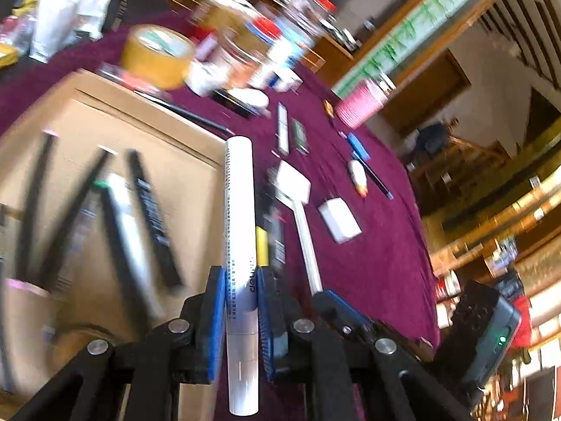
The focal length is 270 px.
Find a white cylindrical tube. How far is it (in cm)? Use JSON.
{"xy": [240, 241], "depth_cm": 12.0}
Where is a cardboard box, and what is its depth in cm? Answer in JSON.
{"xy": [155, 120], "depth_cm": 26.9}
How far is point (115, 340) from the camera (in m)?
0.16
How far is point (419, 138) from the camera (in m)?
2.86
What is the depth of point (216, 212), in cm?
26.7
